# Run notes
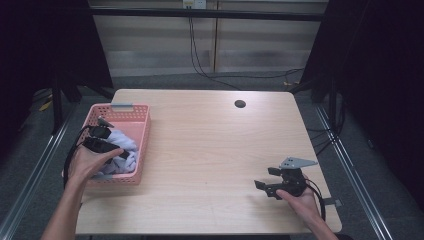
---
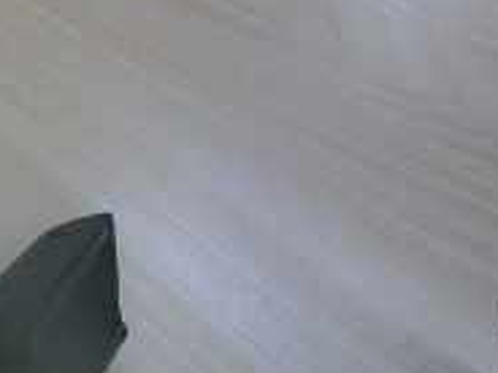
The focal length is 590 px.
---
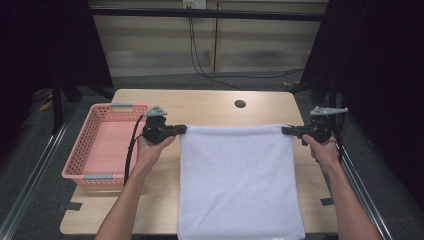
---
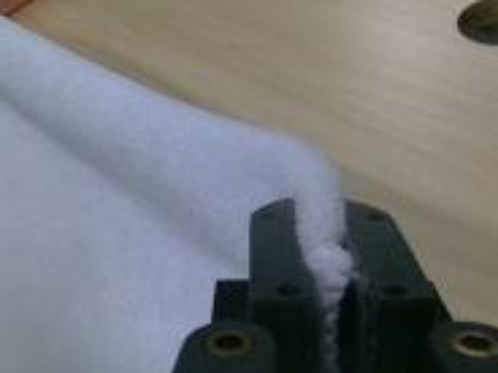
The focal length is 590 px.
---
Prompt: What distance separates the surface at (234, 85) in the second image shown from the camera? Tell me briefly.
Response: It's about 20.0 cm away.

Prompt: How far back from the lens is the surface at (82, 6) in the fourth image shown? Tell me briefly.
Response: I'd estimate 48.7 cm.

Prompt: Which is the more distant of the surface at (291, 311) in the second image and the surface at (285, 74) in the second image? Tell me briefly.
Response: I think the surface at (285, 74) in the second image.

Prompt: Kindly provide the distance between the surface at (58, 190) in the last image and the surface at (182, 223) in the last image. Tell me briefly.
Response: About 6.6 cm.

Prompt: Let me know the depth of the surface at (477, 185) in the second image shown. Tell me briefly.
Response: About 16.0 cm.

